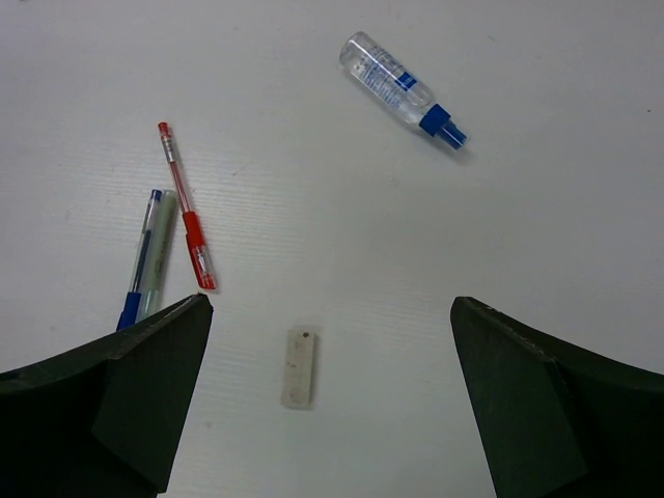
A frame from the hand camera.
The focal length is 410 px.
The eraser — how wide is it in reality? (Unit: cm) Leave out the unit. 2.0
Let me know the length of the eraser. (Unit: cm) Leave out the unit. 5.6
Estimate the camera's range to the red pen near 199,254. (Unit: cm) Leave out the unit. 31.6
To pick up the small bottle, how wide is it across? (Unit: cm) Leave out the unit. 3.1
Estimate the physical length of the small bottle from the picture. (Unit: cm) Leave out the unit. 12.8
